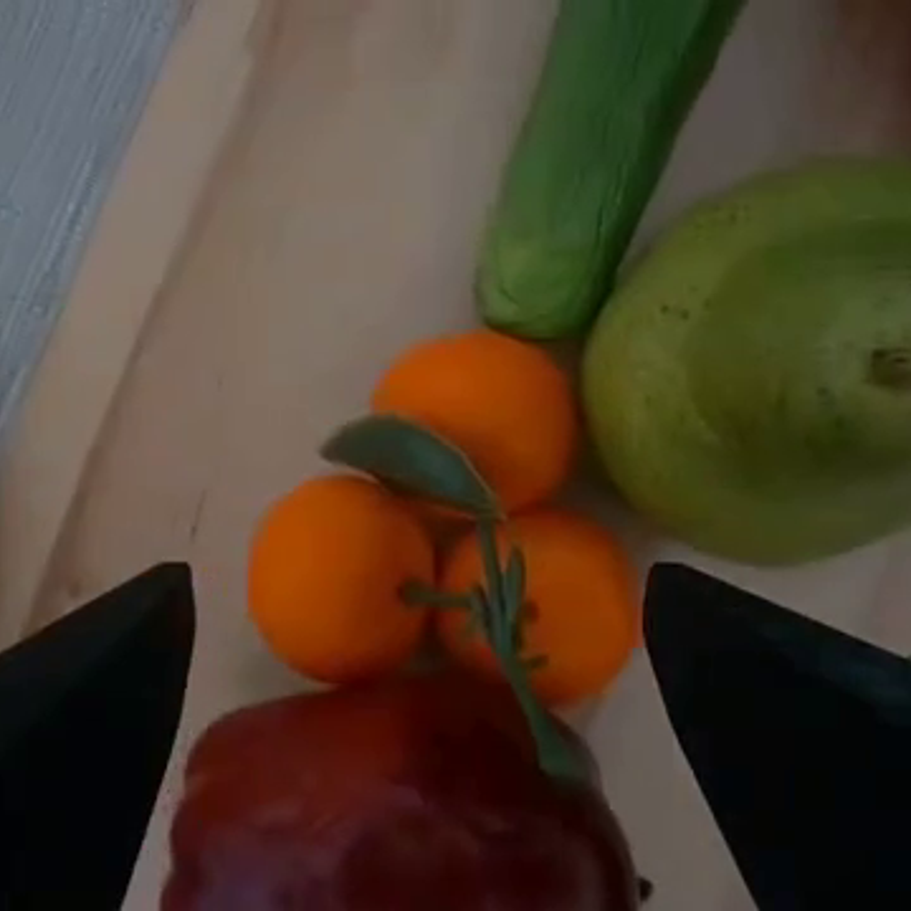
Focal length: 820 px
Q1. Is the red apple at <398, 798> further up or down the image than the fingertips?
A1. down

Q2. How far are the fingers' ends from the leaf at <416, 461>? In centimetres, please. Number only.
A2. 6

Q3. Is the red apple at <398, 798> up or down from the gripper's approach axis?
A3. down

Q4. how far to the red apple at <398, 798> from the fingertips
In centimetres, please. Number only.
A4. 5

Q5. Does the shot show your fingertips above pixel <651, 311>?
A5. no

